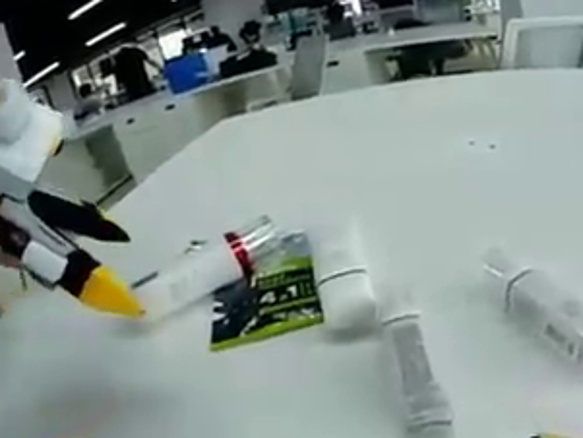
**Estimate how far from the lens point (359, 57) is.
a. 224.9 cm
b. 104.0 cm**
a

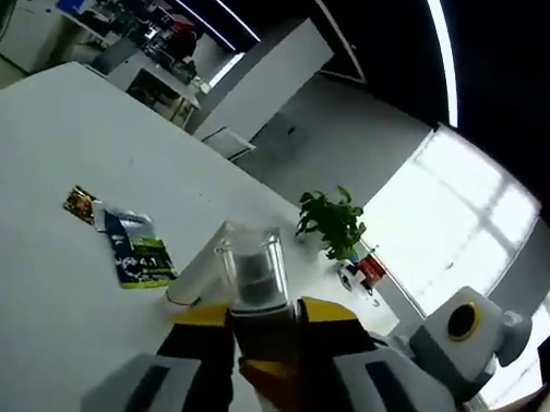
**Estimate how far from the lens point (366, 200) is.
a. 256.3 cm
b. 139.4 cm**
a

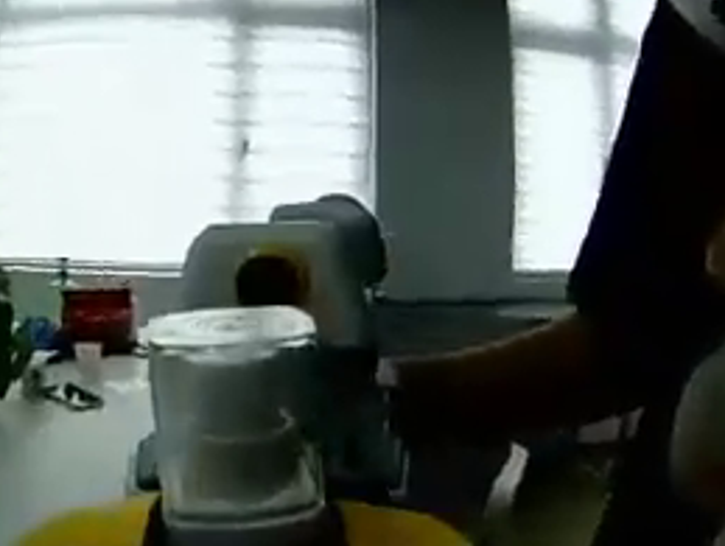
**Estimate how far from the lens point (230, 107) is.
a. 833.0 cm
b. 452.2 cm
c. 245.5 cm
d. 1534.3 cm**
c

